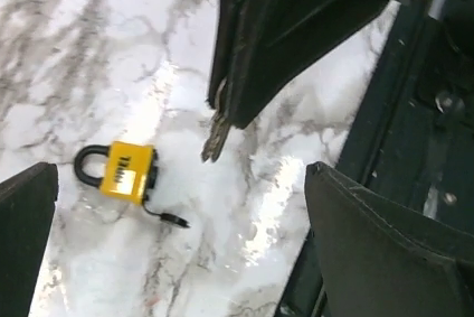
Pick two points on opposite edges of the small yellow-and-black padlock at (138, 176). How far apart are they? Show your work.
Real size ≈ 4.7 cm
Endpoints: (127, 201), (152, 146)
Apparent size = sqrt((152 - 127)^2 + (201 - 146)^2) = 60 px
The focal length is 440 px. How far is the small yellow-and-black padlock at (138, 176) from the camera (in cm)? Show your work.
Distance = focal length * real size / apparent size = 440 * 4.7 / 60 = 34.5 cm
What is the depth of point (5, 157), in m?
0.356
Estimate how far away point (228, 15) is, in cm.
16.6
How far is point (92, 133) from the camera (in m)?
0.376
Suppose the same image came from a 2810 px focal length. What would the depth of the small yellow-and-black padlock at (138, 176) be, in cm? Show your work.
Distance = focal length * real size / apparent size = 2810 * 4.7 / 60 = 220.1 cm
